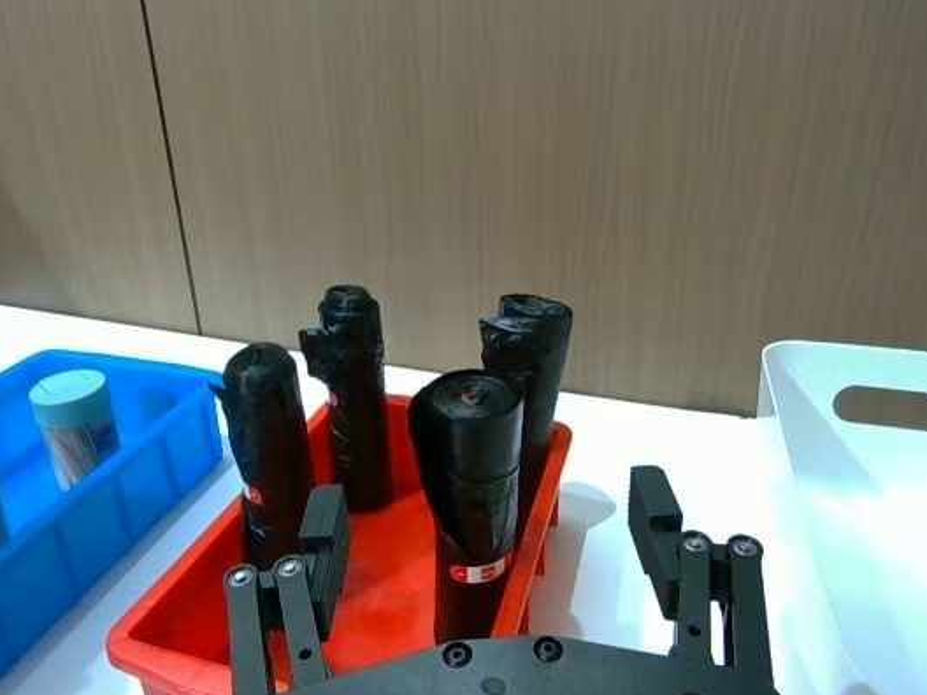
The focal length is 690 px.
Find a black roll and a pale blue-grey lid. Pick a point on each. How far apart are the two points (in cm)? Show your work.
Black roll: at (341, 350), depth ≈ 44.1 cm
Pale blue-grey lid: at (67, 401), depth ≈ 47.6 cm
Gap in the image plane ≈ 20.1 cm
Depth gap = 47.6 - 44.1 = 3.5 cm
Total distance = √(gap in the image plane² + depth gap²) = √(20.1² + 3.5²) = 20.4 cm
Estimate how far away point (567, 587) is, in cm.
43.1
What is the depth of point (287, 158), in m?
0.656
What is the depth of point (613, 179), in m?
0.567
